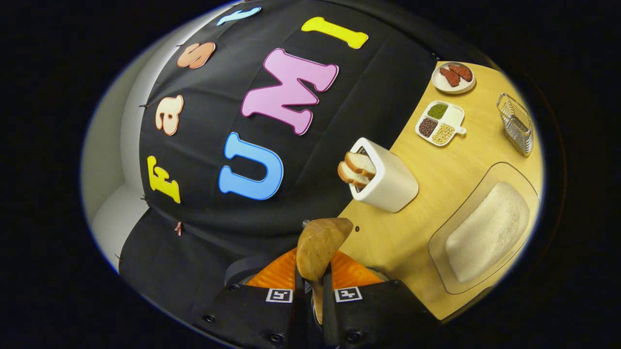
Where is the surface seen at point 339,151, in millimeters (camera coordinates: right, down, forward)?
(115, -120, 624)

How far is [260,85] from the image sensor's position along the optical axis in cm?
48.1

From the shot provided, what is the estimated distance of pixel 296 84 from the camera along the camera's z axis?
0.487m

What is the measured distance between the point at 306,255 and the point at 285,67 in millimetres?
656

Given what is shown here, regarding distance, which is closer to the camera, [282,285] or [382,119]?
[282,285]

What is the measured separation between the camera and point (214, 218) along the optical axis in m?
0.685

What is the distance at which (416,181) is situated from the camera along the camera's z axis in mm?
370

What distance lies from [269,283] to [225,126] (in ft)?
2.211

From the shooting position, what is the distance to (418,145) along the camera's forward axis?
1.326 feet

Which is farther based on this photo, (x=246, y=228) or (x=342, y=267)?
(x=246, y=228)

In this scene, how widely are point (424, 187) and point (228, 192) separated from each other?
77.9 cm

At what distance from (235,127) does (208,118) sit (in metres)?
0.156

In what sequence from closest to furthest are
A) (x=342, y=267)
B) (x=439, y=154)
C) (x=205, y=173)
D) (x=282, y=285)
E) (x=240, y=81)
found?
(x=282, y=285) < (x=342, y=267) < (x=439, y=154) < (x=240, y=81) < (x=205, y=173)

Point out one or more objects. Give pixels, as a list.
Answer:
- small plate (453, 77)
- wire chopstick holder (516, 123)

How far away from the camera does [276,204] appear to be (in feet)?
2.310

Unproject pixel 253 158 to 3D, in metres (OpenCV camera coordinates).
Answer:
(-0.249, -0.091, 0.622)

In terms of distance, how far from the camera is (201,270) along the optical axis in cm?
71.9

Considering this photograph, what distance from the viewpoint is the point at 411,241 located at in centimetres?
31.0
